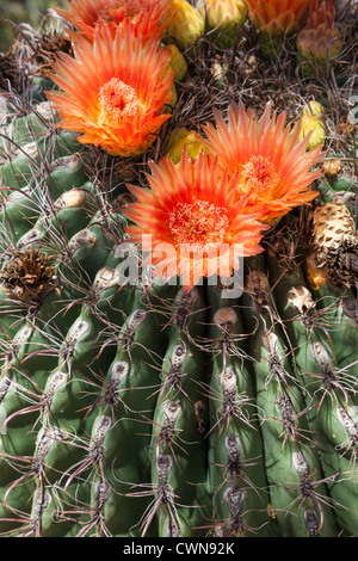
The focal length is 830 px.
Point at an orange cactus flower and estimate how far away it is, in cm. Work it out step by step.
Location: (193, 220)
Edges: (148, 180), (239, 259)
Size in pixels = sqrt((239 - 148)^2 + (259 - 180)^2) = 121 px
Physical size ≈ 5.3 cm
Depth = focal length * physical size / size in pixels = 830 * 5.3 / 121 = 36.4 cm
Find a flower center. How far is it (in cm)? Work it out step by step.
Location: (198, 223)
Edges: (170, 220), (227, 226)
Size in pixels = sqrt((227 - 170)^2 + (226 - 220)^2) = 57 px
Physical size ≈ 2.6 cm
Depth = focal length * physical size / size in pixels = 830 * 2.6 / 57 = 37.9 cm
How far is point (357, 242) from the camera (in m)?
0.377
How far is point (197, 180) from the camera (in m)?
0.370
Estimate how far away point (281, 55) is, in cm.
44.3
